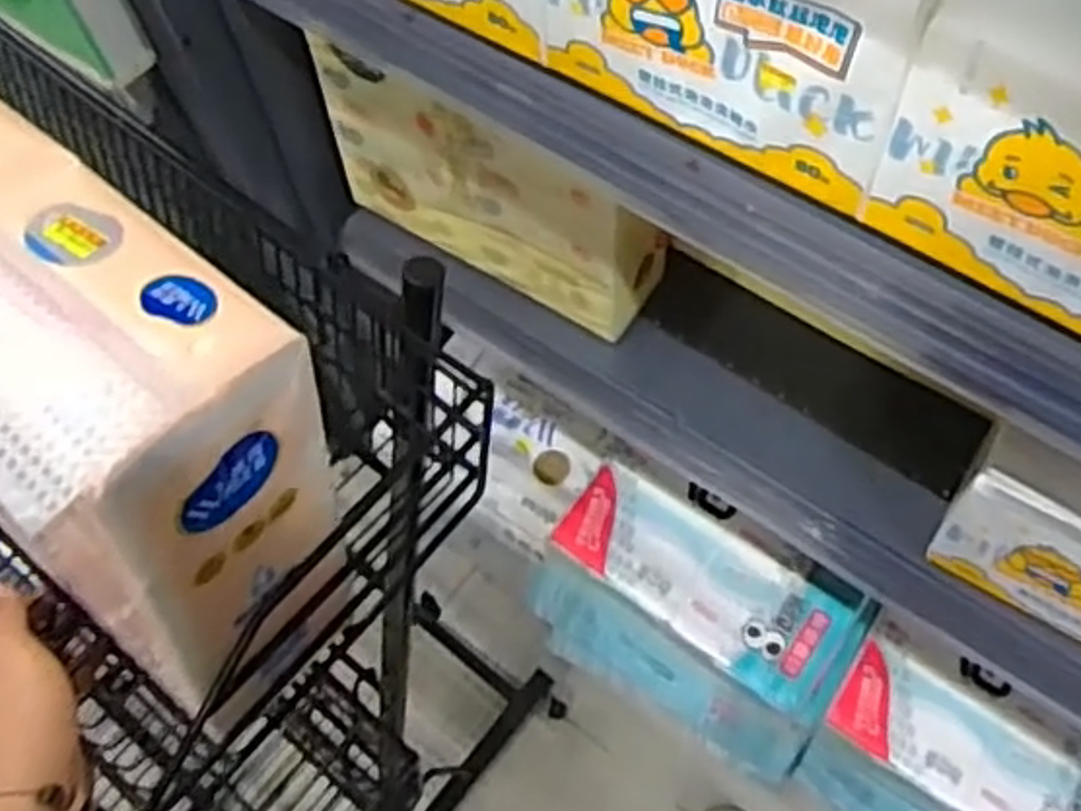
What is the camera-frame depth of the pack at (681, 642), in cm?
115.7
